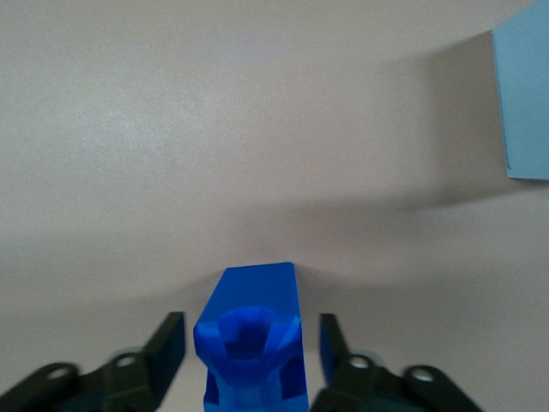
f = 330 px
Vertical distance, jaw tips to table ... 6.0 centimetres
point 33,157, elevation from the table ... 0.0 centimetres
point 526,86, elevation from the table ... 2.2 centimetres
